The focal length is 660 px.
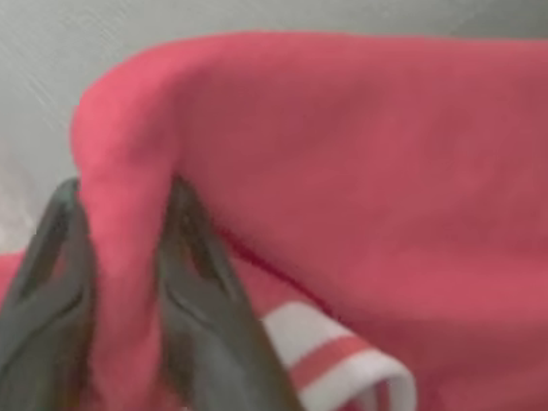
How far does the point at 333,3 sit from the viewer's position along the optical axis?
41.0 cm

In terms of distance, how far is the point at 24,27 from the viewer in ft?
1.669

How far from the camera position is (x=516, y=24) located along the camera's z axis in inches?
16.40

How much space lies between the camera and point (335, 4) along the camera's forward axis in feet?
1.340

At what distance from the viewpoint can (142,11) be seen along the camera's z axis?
449 millimetres

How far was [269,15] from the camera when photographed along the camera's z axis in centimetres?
41.2

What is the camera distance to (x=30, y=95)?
1.544ft
